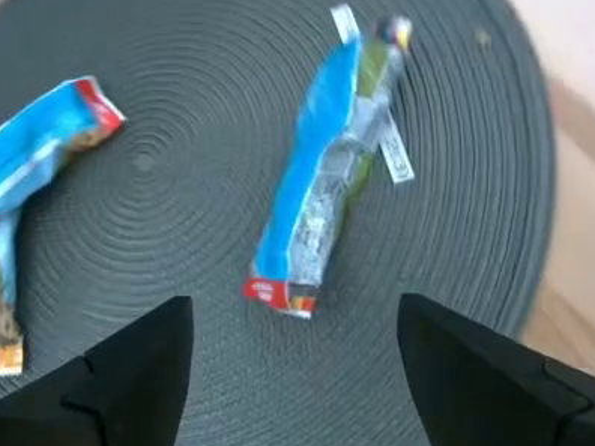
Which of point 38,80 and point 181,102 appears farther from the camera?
point 38,80

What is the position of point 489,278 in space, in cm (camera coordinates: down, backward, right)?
(2.2, -20.2, 7.6)

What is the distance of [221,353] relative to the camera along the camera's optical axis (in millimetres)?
219

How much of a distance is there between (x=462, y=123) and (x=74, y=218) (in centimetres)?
20.4

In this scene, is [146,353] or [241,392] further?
[241,392]

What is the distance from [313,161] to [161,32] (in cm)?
14.5

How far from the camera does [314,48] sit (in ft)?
0.83

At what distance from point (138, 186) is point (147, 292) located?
0.190ft

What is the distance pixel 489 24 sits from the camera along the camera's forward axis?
9.18 inches

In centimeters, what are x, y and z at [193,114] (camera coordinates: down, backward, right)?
(-5.8, -26.0, -5.7)

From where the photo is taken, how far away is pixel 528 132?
21.5 centimetres

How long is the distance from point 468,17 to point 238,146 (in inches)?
4.89

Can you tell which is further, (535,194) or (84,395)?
(535,194)

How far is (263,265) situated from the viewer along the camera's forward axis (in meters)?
0.20

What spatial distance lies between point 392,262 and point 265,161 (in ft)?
0.26

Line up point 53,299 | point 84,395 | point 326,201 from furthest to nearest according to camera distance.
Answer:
point 53,299 > point 326,201 > point 84,395

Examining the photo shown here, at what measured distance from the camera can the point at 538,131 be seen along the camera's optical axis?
0.704 ft

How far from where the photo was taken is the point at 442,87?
0.23m

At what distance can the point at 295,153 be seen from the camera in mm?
212

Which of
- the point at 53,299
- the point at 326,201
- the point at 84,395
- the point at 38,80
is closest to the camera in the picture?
the point at 84,395

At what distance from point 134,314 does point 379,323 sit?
11.8cm

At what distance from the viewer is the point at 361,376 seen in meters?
0.20

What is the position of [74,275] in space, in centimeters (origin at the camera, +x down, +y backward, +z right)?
(2.8, -25.0, -12.0)
